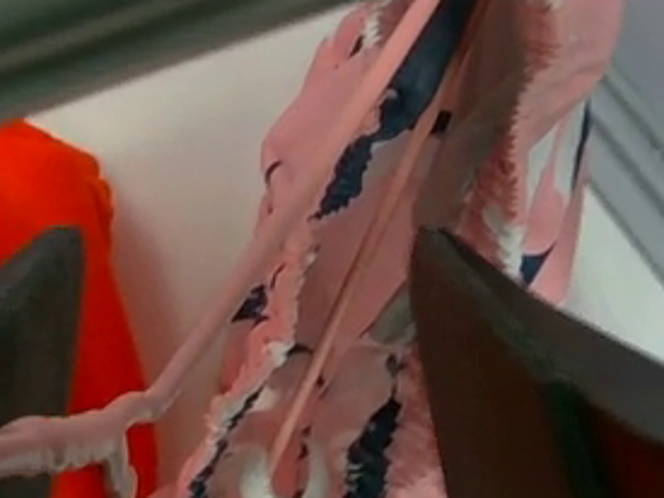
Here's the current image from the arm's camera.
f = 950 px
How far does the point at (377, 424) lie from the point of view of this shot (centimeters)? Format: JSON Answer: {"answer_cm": 23.7}
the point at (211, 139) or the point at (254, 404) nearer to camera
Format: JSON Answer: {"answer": "point at (254, 404)"}
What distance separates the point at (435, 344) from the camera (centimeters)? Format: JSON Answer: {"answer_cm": 13.6}
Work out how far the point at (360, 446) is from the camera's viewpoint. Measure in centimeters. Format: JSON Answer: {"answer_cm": 23.6}
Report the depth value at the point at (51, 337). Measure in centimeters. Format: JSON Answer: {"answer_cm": 12.6}
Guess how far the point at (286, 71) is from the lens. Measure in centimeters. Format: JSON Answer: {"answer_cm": 63.1}
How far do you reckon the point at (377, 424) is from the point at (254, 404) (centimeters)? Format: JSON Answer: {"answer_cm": 3.1}
